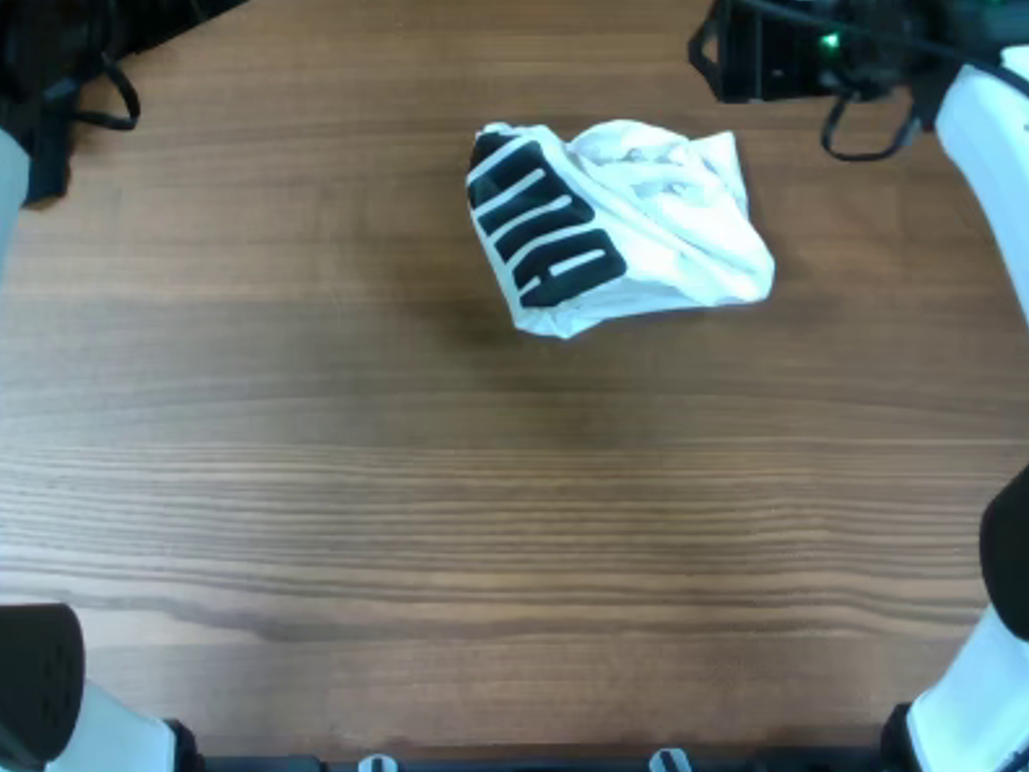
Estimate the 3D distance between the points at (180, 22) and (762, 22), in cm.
33.0
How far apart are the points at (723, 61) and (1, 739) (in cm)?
53.4
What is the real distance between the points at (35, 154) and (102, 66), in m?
0.155
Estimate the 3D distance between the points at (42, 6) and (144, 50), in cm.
14.5
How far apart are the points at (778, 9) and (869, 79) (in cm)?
7.2
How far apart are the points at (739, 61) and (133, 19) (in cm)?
35.1
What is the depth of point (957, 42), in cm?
52.9
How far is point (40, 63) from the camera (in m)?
0.472
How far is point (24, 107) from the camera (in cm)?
47.3
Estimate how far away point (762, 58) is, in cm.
69.9
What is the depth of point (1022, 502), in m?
0.491
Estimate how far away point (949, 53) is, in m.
0.535
